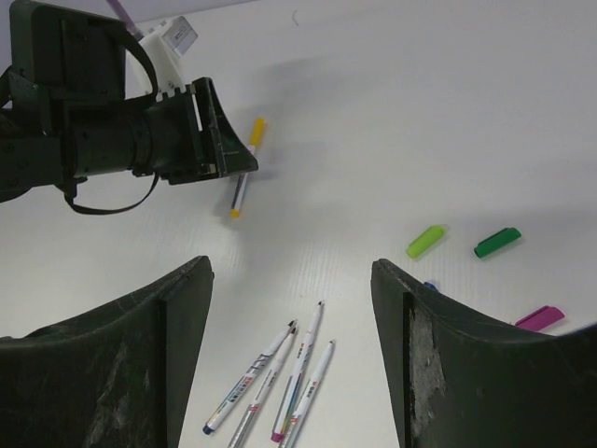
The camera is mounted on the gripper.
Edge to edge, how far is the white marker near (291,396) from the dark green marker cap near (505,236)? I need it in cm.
15
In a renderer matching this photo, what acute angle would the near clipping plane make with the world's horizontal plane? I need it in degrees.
30
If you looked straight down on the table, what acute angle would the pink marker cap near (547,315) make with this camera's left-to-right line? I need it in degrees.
24
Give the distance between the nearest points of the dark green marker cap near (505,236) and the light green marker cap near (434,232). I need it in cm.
3
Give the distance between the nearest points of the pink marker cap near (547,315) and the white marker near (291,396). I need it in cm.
17
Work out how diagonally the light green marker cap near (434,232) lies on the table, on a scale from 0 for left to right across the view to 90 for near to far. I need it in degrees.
37
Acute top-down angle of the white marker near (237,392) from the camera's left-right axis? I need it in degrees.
49
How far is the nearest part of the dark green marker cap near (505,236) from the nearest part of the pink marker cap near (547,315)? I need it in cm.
6
